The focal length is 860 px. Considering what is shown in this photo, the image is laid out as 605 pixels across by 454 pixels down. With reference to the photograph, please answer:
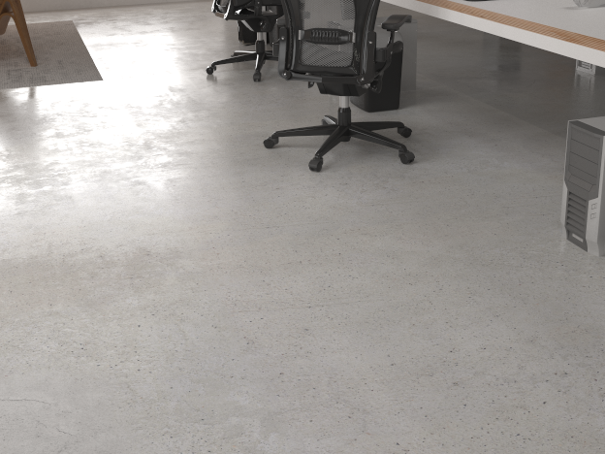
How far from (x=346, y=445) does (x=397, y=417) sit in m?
0.18

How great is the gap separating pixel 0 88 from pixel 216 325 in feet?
12.5

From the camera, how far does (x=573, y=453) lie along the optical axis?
6.97ft

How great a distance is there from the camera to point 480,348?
257 centimetres

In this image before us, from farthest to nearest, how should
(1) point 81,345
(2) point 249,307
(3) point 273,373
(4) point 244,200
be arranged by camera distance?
(4) point 244,200 → (2) point 249,307 → (1) point 81,345 → (3) point 273,373

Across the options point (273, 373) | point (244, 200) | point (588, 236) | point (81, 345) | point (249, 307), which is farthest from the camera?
point (244, 200)

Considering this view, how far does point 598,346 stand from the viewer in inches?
101

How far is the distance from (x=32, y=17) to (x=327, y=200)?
632 centimetres

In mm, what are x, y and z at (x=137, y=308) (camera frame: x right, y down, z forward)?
(-543, 264, 2838)

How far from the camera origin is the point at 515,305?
2.82 metres

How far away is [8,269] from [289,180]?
4.46 feet

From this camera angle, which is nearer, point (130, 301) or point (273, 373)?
point (273, 373)

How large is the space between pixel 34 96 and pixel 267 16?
1.70 m

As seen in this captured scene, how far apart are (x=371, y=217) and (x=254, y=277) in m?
0.70

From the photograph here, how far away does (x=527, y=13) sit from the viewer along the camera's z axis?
139 inches

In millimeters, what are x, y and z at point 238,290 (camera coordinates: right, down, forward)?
(-216, 214, 2943)

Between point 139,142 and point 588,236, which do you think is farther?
point 139,142

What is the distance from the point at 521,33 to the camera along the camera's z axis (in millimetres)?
3402

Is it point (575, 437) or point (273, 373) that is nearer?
point (575, 437)

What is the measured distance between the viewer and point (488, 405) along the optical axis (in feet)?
7.58

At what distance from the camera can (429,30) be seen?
24.9ft

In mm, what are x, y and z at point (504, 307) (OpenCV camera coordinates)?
(648, 254, 2806)

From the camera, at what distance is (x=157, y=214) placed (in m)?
3.60
